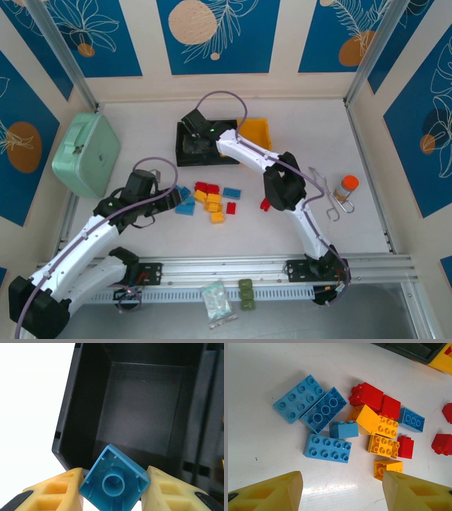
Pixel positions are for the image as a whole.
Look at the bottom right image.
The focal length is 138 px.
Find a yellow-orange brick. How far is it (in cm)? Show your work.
Location: (387, 467)
Edges: (373, 471), (402, 467)
Apparent size = sqrt((402 - 373)^2 + (471 - 467)^2) = 29 px
Physical size ≈ 5.0 cm
Depth = focal length * physical size / apparent size = 138 * 5.0 / 29 = 23.8 cm
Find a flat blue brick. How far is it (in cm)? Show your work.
Location: (328, 448)
Edges: (306, 444), (350, 453)
Apparent size = sqrt((350 - 306)^2 + (453 - 444)^2) = 45 px
Physical size ≈ 6.6 cm
Depth = focal length * physical size / apparent size = 138 * 6.6 / 45 = 20.2 cm
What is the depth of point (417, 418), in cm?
28.8
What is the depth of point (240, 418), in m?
0.16
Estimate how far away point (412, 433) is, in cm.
30.0
